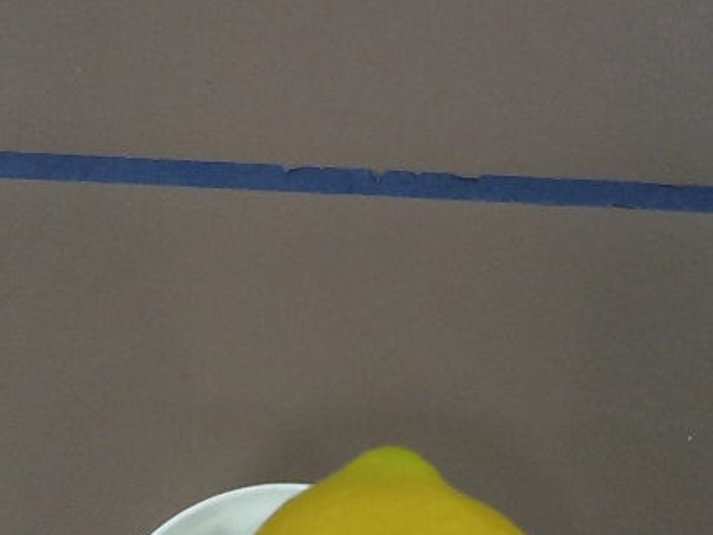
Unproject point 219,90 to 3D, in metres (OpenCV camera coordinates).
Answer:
(-0.049, -0.063, 0.294)

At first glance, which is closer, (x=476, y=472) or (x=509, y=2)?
(x=476, y=472)

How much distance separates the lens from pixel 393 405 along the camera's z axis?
28.0cm

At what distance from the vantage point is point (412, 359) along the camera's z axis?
0.927 feet

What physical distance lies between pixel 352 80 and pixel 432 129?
33 millimetres

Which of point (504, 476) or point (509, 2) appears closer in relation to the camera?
point (504, 476)

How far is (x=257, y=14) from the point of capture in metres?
0.299

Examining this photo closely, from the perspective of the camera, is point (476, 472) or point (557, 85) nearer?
point (476, 472)

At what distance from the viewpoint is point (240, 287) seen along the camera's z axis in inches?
11.15

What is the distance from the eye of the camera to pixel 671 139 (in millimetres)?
299

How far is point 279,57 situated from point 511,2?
3.39 inches

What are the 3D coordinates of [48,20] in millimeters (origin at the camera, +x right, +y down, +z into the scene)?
(-110, -88, 295)

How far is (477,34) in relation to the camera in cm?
30.2

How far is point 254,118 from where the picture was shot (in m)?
0.293

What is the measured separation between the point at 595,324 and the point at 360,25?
0.443 feet

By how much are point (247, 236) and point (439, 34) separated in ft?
0.329

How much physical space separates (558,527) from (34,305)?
195mm

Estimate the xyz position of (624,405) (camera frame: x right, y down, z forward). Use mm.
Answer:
(92, 48, 284)

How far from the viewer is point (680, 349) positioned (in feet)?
0.943

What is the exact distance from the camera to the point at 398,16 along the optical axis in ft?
0.989

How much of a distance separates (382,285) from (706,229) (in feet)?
0.379
